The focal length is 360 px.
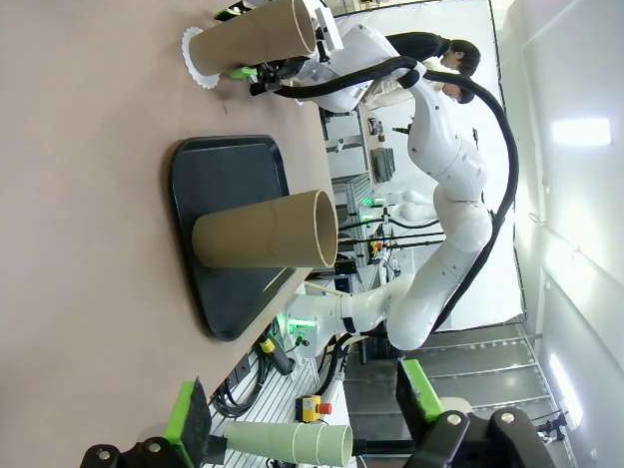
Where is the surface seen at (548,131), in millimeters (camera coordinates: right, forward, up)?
(2806, 3546, 1231)

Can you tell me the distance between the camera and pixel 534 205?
416.8cm

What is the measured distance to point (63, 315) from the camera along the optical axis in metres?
0.234

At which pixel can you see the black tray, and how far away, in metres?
[232,196], 0.516 metres

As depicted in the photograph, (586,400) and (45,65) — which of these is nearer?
(45,65)

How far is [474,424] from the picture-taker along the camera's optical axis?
94 millimetres

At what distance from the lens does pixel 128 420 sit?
279mm

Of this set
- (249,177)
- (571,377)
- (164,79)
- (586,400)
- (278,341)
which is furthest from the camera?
(571,377)

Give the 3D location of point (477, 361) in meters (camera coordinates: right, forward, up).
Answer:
(2.055, 3.969, -1.564)

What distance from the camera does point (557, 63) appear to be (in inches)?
119.29

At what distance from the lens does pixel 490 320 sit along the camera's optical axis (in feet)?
11.766

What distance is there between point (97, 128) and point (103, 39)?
0.095m

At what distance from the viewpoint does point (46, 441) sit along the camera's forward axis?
7.42 inches

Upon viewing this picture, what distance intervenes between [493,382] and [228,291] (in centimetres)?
426.6

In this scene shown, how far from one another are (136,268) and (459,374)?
4.336 meters

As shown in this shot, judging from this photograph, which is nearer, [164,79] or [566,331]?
[164,79]

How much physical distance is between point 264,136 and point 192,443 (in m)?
0.561

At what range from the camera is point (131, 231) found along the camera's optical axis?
12.66 inches
